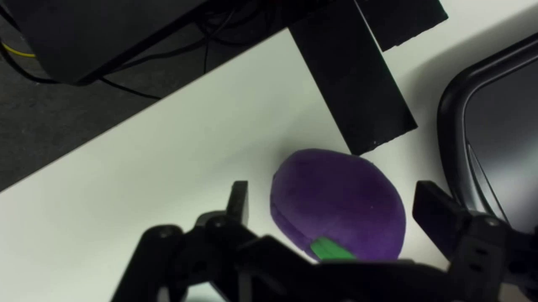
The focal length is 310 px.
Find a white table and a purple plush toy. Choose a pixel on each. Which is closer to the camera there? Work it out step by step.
White table: at (201, 142), depth ≈ 22.8 cm
Purple plush toy: at (338, 201), depth ≈ 16.9 cm
Compare the depths: 16.9 < 22.8
Closer to the camera: purple plush toy
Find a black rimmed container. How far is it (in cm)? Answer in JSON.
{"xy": [452, 126], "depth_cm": 19.2}
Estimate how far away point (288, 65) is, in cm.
22.1
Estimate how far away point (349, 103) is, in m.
0.22
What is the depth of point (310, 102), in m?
0.22
